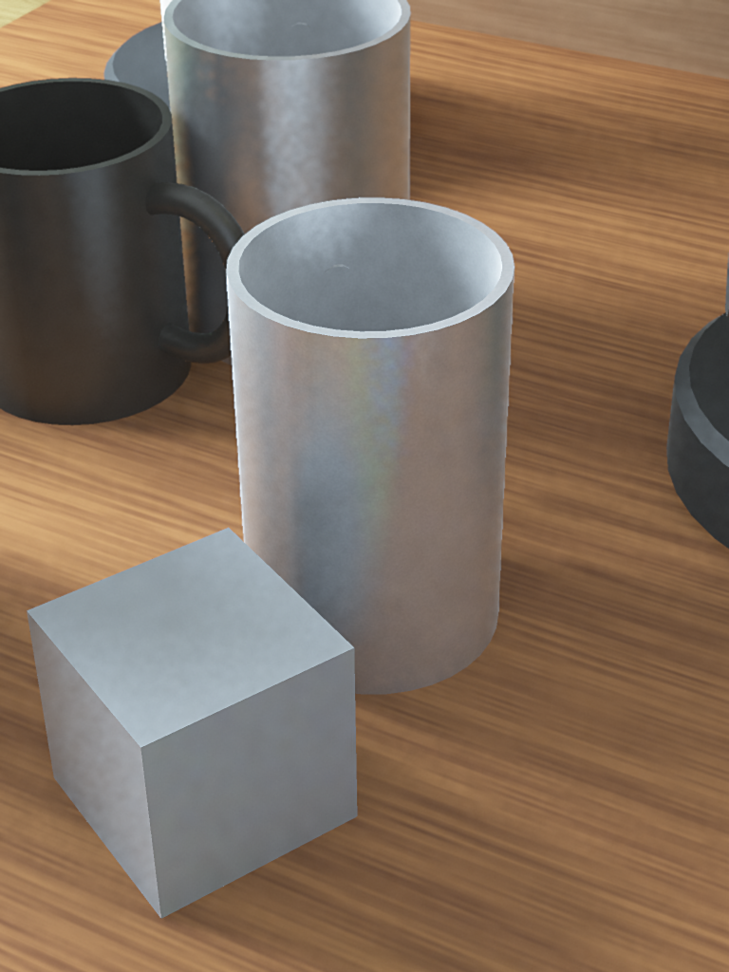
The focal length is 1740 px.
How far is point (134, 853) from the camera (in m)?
0.41
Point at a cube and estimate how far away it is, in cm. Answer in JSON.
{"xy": [197, 716], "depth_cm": 38.3}
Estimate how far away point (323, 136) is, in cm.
54.8
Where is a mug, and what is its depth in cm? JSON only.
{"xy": [377, 424], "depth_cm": 41.7}
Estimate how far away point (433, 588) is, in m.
0.45
